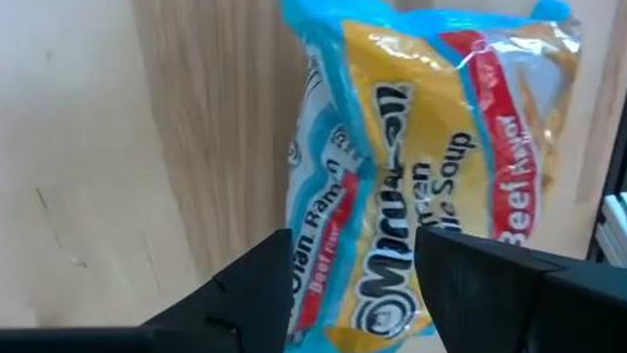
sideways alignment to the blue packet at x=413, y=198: right by 1.9 cm
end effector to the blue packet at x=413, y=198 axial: 1.7 cm
